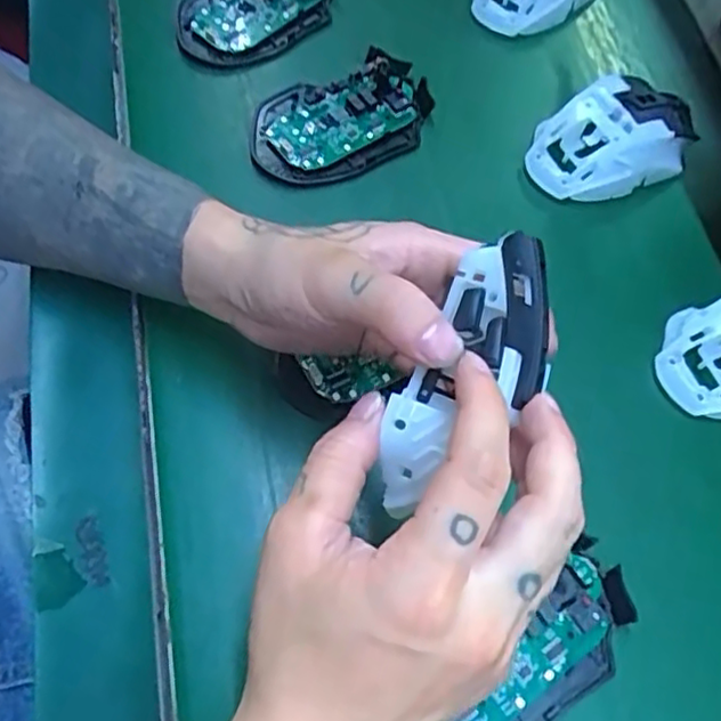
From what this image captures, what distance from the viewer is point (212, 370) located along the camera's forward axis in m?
0.371

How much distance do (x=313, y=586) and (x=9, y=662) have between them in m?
0.302

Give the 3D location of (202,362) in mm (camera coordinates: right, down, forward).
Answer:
(-81, 1, 372)

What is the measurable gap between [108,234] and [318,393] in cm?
12.3

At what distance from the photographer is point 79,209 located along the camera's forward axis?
0.330m

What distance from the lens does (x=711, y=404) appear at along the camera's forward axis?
377 mm

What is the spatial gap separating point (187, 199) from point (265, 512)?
0.146 metres

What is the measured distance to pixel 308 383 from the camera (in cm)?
36.5

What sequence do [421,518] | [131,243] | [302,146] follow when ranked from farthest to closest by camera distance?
[302,146], [131,243], [421,518]

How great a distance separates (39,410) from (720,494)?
13.28 inches

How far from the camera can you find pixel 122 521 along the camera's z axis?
33.3cm

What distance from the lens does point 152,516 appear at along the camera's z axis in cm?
33.5

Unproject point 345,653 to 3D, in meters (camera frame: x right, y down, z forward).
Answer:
(-0.005, 0.087, 0.217)

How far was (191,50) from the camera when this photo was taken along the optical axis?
0.460 metres

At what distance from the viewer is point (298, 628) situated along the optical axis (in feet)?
0.734

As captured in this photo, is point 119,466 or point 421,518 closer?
point 421,518

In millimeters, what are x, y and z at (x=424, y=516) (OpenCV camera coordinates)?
(19, 46, 216)

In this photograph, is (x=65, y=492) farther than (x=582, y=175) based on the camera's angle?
No

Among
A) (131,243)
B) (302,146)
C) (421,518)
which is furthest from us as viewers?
(302,146)

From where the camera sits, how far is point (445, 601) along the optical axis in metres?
0.210

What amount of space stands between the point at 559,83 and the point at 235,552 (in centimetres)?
37.1

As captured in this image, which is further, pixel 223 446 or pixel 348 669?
pixel 223 446

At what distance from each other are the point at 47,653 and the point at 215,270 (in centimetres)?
17.4
